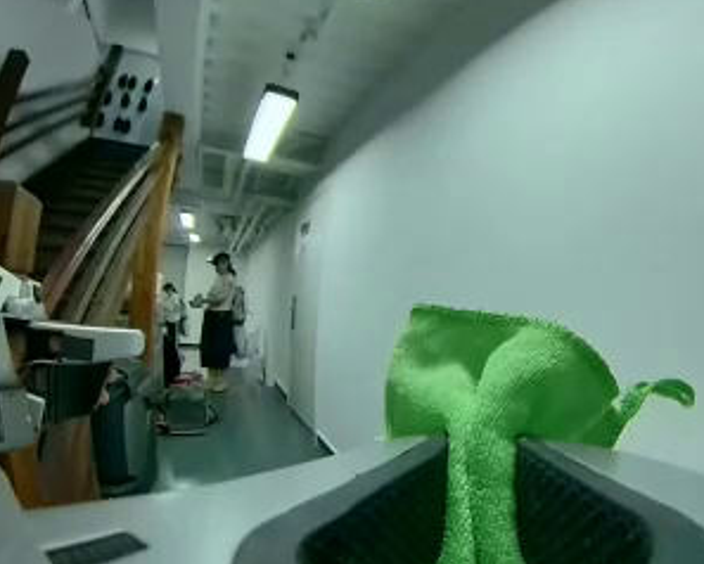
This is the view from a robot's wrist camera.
Identify whichever of the spot at pixel x=539, y=174 and the spot at pixel x=273, y=74 lies farther from the camera. Answer in a sentence.
Answer: Checking the spot at pixel x=539, y=174 against the spot at pixel x=273, y=74, the farther from the camera turns out to be the spot at pixel x=273, y=74.
Farther one, the spot at pixel x=314, y=271 or the spot at pixel x=219, y=183? Answer in a sentence.
Answer: For the spot at pixel x=314, y=271 versus the spot at pixel x=219, y=183, the deeper object is the spot at pixel x=219, y=183.
Looking at this photo, what's the depth of the spot at pixel x=442, y=15, in centimetres? Answer in a sentence.
Answer: The camera is separated from the spot at pixel x=442, y=15 by 155 cm.
For this image, determine the depth of the spot at pixel x=276, y=8. Answer in centimetres. Answer in a sentence.
Answer: The spot at pixel x=276, y=8 lies at roughly 173 cm from the camera.
is the camera less than 100 cm away from the spot at pixel x=622, y=382
Return a boolean.
Answer: True
what is distance between the spot at pixel x=314, y=271 and the spot at pixel x=539, y=174
Answer in centimetres. Answer in a sentence.
Answer: The spot at pixel x=314, y=271 and the spot at pixel x=539, y=174 sit about 237 cm from each other.
Based on this photo, what's the distance between the spot at pixel x=622, y=382 and the spot at pixel x=219, y=183, in centimetres? Answer in a sentence.
Answer: The estimated distance from the spot at pixel x=219, y=183 to the spot at pixel x=622, y=382 is 444 cm.
